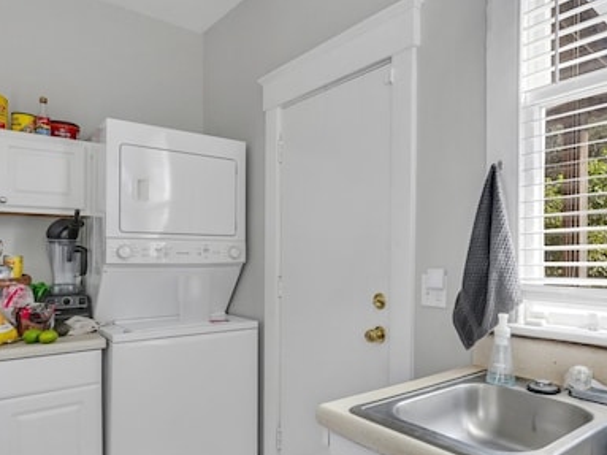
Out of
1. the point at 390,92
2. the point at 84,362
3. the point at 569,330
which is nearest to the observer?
the point at 569,330

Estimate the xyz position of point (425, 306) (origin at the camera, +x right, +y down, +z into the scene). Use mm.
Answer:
(445, 288, 1631)

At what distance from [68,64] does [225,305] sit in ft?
5.32

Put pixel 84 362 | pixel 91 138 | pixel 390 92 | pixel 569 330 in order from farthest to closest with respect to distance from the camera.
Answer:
pixel 91 138 → pixel 84 362 → pixel 390 92 → pixel 569 330

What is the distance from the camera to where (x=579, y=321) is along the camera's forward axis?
125 cm

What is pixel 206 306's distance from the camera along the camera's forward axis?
2757mm

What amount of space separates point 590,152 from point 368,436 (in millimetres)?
1024

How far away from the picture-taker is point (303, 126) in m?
2.37

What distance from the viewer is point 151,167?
252 cm

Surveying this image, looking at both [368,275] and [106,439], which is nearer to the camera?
[368,275]

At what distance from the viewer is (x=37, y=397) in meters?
2.14

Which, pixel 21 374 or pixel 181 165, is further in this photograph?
pixel 181 165

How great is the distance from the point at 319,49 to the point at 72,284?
1773 millimetres

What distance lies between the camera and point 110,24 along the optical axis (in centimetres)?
314

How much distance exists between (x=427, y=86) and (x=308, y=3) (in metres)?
1.00

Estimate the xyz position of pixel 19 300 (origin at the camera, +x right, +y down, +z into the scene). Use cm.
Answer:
(-128, 35, 237)

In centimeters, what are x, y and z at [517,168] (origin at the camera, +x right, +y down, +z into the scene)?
(66, -18, 139)

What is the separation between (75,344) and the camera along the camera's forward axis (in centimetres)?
220

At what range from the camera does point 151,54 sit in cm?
325

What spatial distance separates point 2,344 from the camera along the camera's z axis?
2177mm

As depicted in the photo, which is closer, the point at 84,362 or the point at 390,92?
the point at 390,92

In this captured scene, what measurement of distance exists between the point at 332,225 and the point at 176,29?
78.4 inches

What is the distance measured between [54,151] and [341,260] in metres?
1.59
